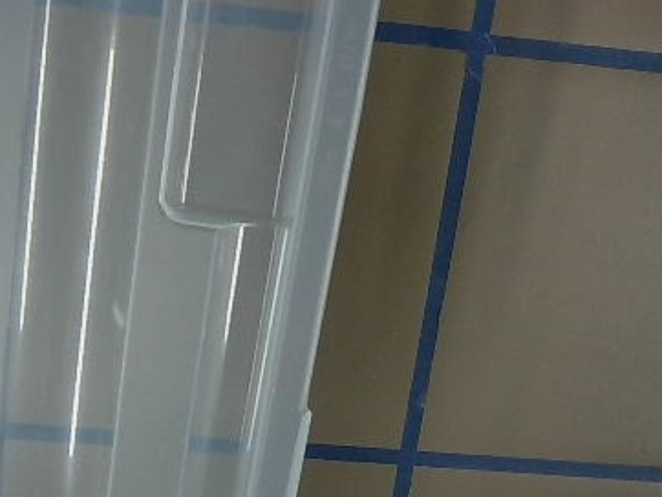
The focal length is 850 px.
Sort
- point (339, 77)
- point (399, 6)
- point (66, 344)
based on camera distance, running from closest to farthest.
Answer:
point (339, 77) → point (399, 6) → point (66, 344)

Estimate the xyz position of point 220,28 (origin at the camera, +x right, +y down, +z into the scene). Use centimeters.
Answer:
(-5.5, -11.0, 41.8)

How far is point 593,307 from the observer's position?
48.4 cm

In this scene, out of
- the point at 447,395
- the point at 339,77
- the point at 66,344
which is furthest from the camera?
the point at 447,395

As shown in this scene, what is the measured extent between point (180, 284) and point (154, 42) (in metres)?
0.129

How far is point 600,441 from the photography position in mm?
510

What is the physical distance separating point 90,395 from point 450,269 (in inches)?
8.37

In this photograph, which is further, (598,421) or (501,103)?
(598,421)

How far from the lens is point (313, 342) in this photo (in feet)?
0.847

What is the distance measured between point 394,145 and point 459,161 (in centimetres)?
3.7

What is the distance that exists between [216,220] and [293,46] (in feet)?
0.326

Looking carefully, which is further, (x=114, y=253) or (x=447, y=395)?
(x=447, y=395)

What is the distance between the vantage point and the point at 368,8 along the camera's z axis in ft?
0.795

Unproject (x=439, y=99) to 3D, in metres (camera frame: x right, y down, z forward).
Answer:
(0.056, -0.077, 0.440)

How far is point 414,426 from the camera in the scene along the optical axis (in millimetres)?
496

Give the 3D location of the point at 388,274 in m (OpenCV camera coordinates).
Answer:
(0.031, 0.014, 0.466)

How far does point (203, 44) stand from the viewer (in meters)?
0.420

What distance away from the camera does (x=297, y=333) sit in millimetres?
265

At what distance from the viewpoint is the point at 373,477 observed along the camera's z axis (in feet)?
1.651

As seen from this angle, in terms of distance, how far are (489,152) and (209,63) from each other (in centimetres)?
15.4

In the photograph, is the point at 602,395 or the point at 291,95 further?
the point at 602,395

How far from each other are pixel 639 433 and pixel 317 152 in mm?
356

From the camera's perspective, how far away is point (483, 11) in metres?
0.428
